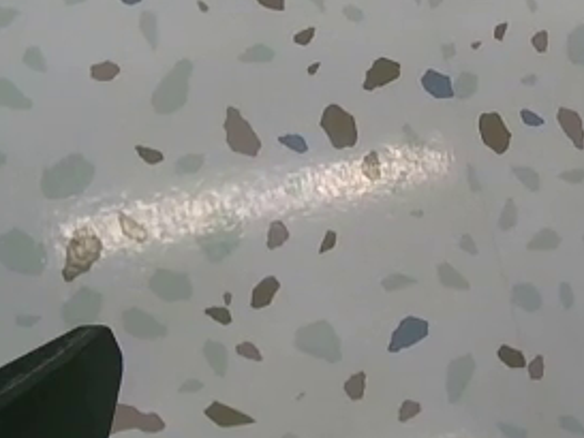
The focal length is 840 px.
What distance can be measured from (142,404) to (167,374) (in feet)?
0.044

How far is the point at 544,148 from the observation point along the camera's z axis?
14.26 inches

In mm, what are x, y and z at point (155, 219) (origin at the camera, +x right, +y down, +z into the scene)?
(-50, 0, 318)

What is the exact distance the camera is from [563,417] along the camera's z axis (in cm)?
34.6

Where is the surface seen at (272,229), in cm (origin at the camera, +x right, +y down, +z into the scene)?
(-0.7, 0.4, 32.8)

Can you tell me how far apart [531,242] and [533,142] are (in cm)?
4.5

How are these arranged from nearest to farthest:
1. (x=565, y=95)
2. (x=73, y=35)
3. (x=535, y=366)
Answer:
(x=73, y=35), (x=535, y=366), (x=565, y=95)

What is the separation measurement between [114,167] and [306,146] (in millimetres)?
74

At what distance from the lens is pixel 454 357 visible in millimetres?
338

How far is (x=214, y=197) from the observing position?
32.4cm

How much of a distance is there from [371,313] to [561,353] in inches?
3.50

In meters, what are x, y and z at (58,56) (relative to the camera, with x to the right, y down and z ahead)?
(-0.084, -0.060, 0.318)

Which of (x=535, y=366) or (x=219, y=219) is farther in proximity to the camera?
(x=535, y=366)

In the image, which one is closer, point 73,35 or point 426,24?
point 73,35

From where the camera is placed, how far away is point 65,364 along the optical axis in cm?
13.0

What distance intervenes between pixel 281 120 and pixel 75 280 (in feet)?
0.322

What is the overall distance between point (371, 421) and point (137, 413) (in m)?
0.088

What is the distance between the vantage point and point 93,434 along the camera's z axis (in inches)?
5.58

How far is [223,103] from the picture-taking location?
13.00 inches

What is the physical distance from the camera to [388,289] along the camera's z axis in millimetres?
335

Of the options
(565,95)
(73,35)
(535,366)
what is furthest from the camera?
(565,95)

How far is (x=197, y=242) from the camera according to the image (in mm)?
320
